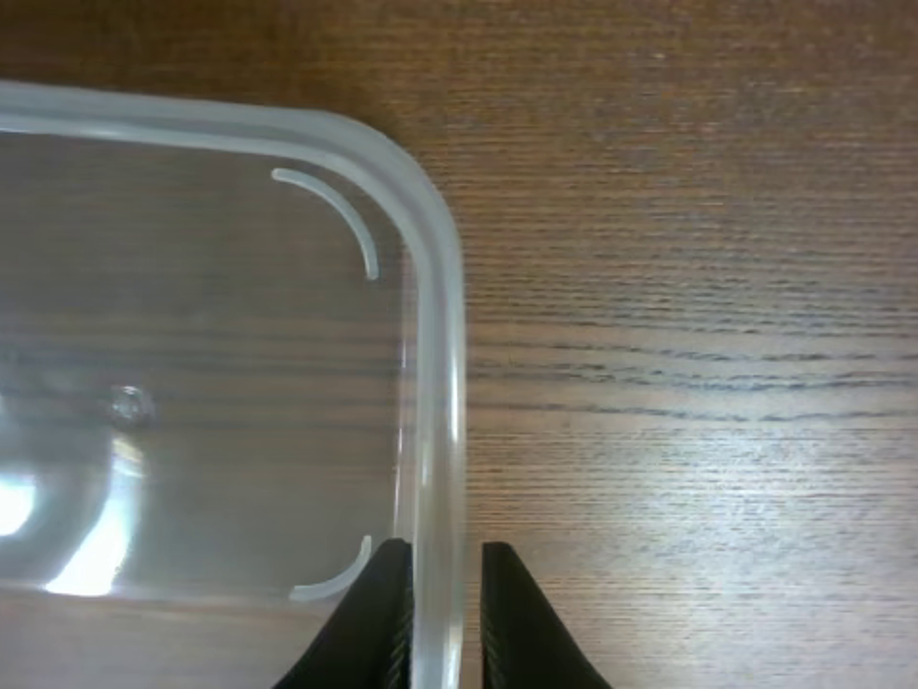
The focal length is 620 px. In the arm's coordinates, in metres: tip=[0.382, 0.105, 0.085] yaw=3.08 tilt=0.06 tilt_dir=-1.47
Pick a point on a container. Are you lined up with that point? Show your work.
Container: at (152, 305)
Where the gripper would land: (446, 346)
Gap right in the image ~ -0.086 m
Gap up in the image ~ 0.012 m
Image right, in the arm's axes = (cos(yaw), sin(yaw)) = (cos(3.08), sin(3.08)) = (-0.998, 0.062)
Image up, in the arm's axes = (-sin(yaw), cos(yaw)) = (-0.062, -0.998)
Move = gap right * image right + gap up * image up = -0.086 * (-0.998, 0.062) + 0.012 * (-0.062, -0.998) = (0.085, -0.017) m
New position = tip + move = (0.382, 0.105) + (0.085, -0.017) = (0.467, 0.088) m
Distance to move = sqrt(0.085**2 + (-0.017)**2) = 0.087 m
Lined up (within 0.02 m)? 0.087 >= 0.02, so no
